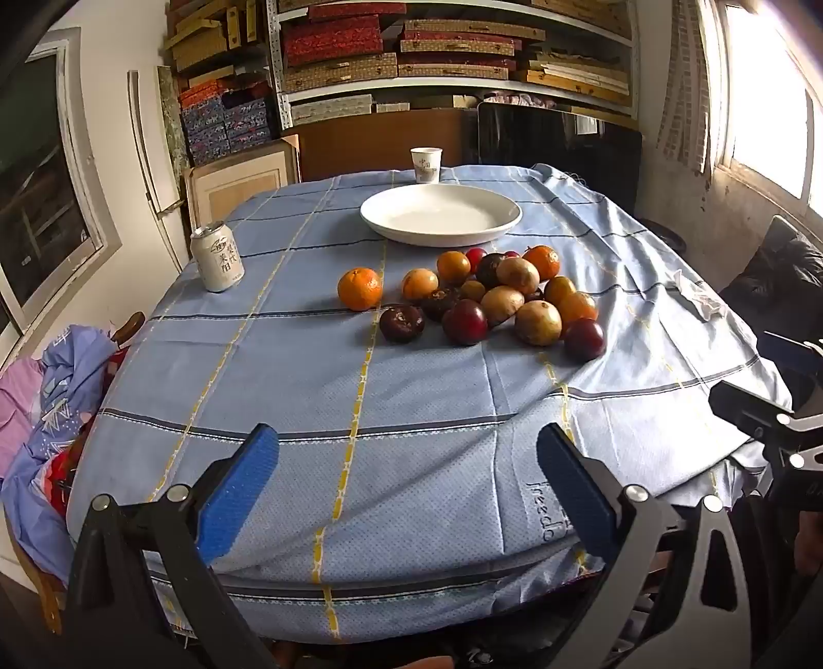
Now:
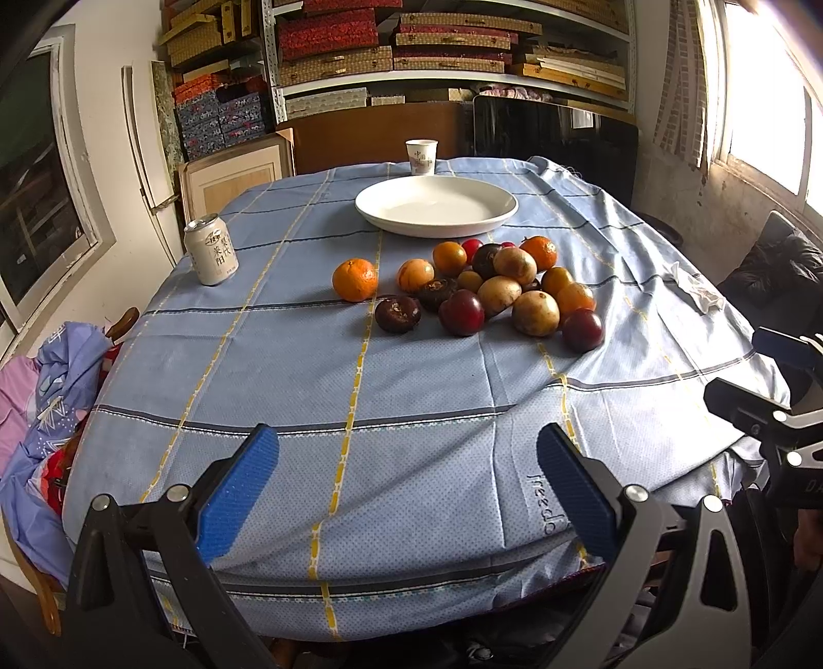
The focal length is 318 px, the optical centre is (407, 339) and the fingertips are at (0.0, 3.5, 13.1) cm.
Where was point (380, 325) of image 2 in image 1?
[384, 333]
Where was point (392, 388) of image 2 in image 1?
[396, 397]
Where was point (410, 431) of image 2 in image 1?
[412, 439]
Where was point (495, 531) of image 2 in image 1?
[494, 537]
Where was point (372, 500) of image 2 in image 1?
[374, 506]
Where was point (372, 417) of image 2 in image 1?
[375, 424]
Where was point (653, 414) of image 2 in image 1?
[653, 422]
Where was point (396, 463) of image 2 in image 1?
[399, 471]
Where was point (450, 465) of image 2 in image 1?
[451, 473]
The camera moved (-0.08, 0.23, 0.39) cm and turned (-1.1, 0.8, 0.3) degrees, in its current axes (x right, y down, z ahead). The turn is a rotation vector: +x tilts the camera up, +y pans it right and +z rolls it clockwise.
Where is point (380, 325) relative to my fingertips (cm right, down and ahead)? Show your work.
Same point in image 1: (384, 333)
Lens distortion: small
Corrected for the turn = (384, 333) rotated by (1.1, -0.8, -0.3) degrees = (379, 327)
Parallax in y = 327 - 325 = 2 px, too small to triangulate
Depth ≈ 29.0 cm
Right of the camera = (x - centre x) * depth / focal length = (380 - 407) * 29.0 / 318 = -2.5 cm
Down from the camera = (y - centre y) * depth / focal length = (325 - 339) * 29.0 / 318 = -1.3 cm
Offset = (right, down, depth) - fingertips = (-2.5, -1.3, 29.0) - (0.0, 3.5, 13.1) = (-2.5, -4.8, 15.9) cm
Would the fingertips close on that exact spot? no
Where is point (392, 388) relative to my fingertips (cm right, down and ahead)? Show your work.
Same point in image 1: (396, 397)
Lens distortion: small
Corrected for the turn = (396, 397) rotated by (1.1, -0.8, -0.3) degrees = (392, 391)
Parallax in y = 391 - 388 = 3 px, too small to triangulate
Depth ≈ 23.5 cm
Right of the camera = (x - centre x) * depth / focal length = (392 - 407) * 23.5 / 318 = -1.1 cm
Down from the camera = (y - centre y) * depth / focal length = (388 - 339) * 23.5 / 318 = 3.6 cm
Offset = (right, down, depth) - fingertips = (-1.1, 3.6, 23.5) - (0.0, 3.5, 13.1) = (-1.1, 0.1, 10.4) cm
Would the fingertips close on that exact spot? no
